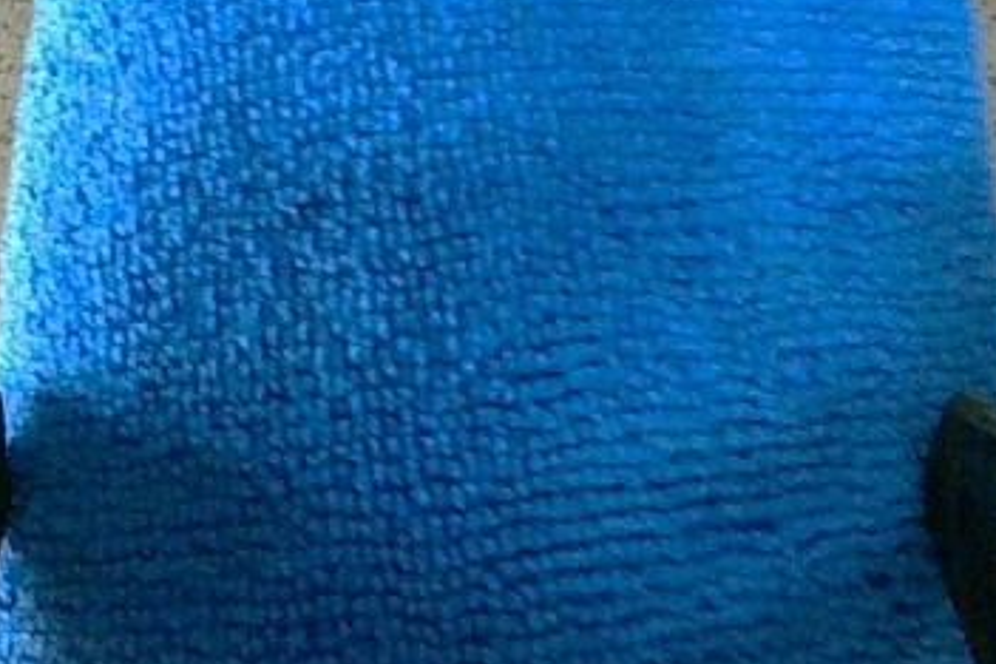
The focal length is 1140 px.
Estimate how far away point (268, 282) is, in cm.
9.4
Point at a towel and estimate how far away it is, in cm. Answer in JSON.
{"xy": [506, 256], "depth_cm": 9.4}
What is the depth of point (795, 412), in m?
0.094
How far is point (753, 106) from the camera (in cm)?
10.3
